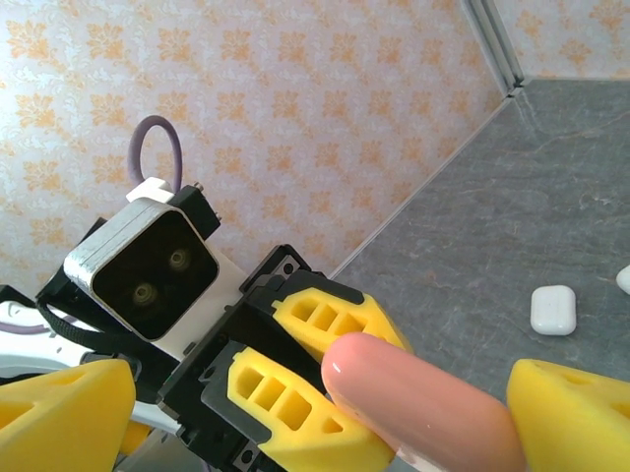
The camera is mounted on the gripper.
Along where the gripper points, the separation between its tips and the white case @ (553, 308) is 277 millimetres.
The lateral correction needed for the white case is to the right.
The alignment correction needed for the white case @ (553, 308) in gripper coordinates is 261 millimetres to the right and 189 millimetres down.
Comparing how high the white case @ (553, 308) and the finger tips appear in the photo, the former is higher.
